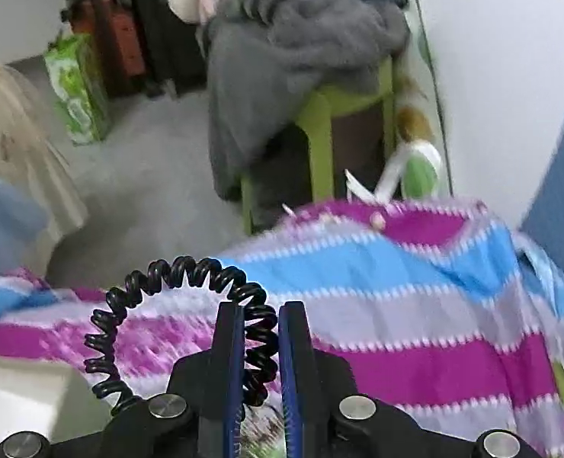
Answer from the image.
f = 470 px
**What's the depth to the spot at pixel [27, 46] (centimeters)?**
206.8 cm.

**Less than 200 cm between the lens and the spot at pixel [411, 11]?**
Yes.

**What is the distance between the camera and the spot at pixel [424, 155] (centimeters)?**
63.6 cm.

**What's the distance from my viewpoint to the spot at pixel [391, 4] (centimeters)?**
77.9 cm.

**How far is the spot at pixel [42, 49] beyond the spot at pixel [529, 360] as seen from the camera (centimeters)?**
174.3 cm.

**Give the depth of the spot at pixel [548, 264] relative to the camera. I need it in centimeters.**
37.9 cm.

